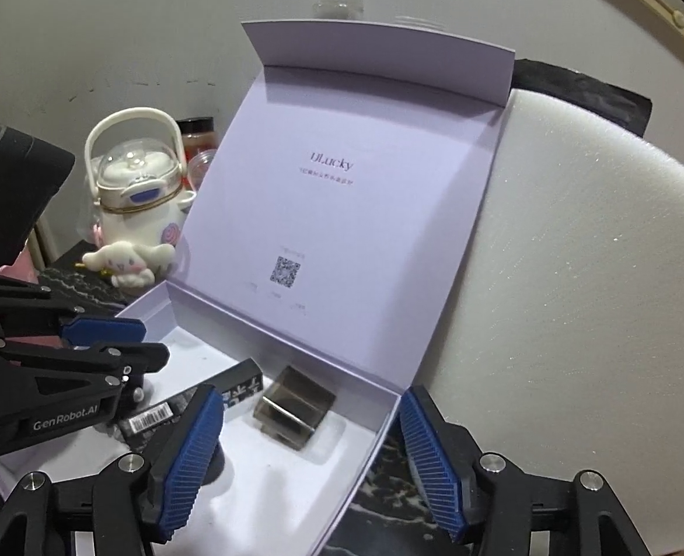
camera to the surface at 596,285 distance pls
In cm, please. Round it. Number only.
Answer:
11
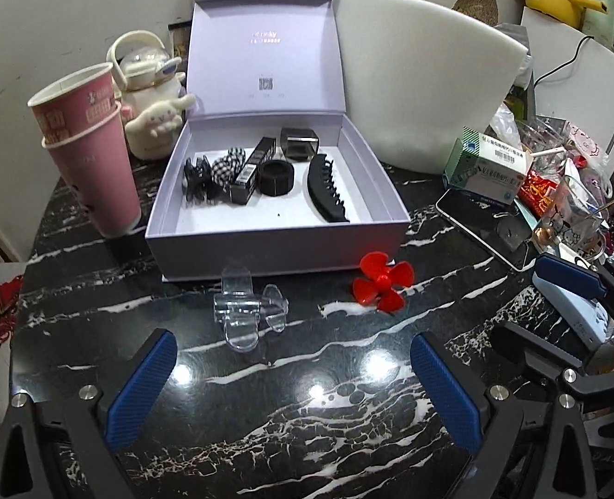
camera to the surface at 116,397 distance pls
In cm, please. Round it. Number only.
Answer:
6
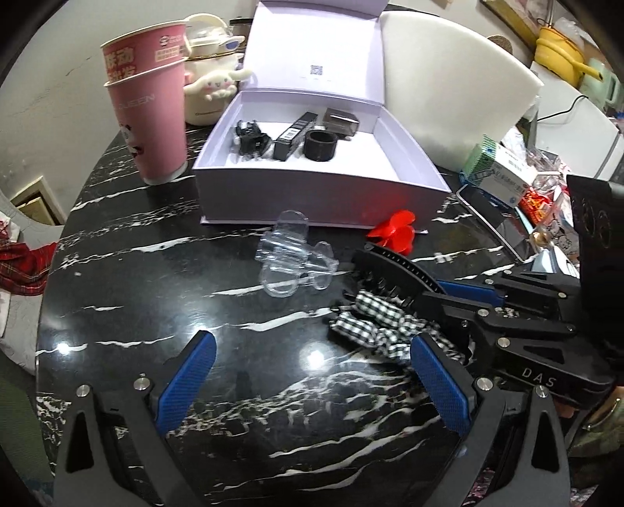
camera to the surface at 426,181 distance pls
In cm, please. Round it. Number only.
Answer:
22
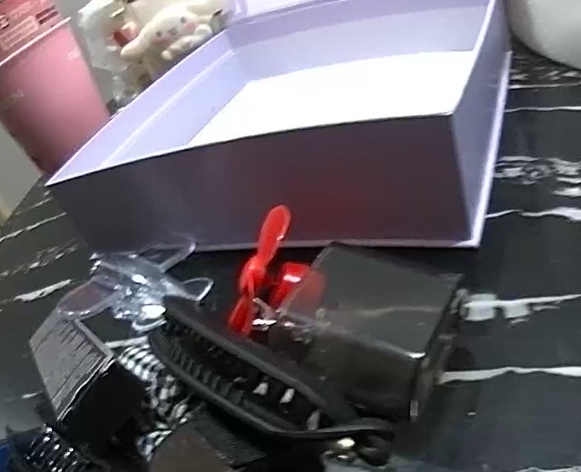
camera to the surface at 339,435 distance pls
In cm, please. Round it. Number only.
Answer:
10
